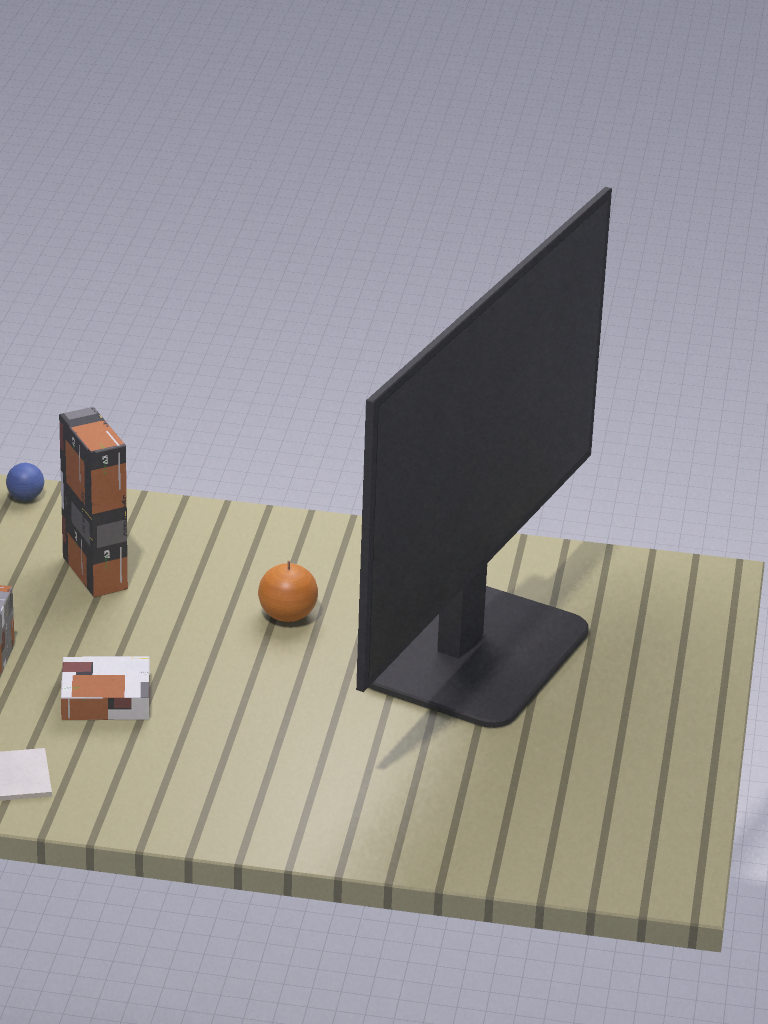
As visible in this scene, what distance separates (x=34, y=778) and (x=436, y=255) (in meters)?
2.653

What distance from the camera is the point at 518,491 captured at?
10.278 ft

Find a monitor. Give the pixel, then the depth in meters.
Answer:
(480, 484), 3.033 meters

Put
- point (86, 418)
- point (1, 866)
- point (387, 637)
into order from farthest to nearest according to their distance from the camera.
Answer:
1. point (1, 866)
2. point (86, 418)
3. point (387, 637)

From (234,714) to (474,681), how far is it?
9.63 inches

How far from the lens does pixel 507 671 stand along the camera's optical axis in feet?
10.252

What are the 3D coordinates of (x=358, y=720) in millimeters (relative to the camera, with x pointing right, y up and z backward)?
(-25, -206, -3062)

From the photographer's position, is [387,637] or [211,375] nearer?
[387,637]

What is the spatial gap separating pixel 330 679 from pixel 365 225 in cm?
254.1

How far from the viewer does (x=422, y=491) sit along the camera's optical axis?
290.5 cm

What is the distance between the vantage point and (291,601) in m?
3.172

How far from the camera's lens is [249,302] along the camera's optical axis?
5.303 m

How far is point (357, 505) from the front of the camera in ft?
15.592

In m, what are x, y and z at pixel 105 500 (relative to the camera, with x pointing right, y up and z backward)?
(-0.286, 0.012, -3.178)

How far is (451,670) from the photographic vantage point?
3.123m

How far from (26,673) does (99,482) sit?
0.211 metres

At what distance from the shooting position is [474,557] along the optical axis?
10.083ft

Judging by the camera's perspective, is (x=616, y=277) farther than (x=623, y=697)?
Yes
